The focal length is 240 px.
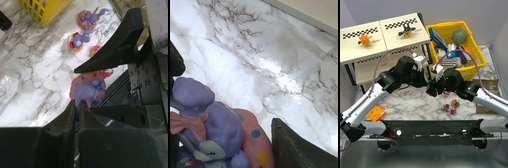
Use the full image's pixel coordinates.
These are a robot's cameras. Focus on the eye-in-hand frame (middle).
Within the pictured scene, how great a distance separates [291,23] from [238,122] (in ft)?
0.98

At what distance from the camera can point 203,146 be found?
112 mm

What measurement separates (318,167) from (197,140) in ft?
0.20

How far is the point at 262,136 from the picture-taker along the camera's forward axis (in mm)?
133

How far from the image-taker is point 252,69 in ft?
1.26

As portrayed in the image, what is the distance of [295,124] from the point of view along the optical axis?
0.36m

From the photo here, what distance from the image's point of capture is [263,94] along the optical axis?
37.5cm

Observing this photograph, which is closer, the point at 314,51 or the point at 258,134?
the point at 258,134

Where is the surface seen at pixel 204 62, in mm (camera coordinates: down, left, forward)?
(-35, 83, 399)

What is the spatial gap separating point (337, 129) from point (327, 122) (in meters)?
0.02

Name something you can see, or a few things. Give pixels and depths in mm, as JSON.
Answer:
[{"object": "purple bunny figurine", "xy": [216, 140], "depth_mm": 112}]

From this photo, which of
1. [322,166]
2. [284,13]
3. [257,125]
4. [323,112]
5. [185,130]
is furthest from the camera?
[284,13]

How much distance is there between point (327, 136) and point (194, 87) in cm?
29.6

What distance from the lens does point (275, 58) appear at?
1.256 feet

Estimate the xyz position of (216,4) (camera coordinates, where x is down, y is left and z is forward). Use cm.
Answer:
(-13.6, 6.5, 41.5)

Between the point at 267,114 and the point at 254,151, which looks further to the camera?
the point at 267,114

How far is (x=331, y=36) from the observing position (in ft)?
1.24

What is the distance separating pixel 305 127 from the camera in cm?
35.8
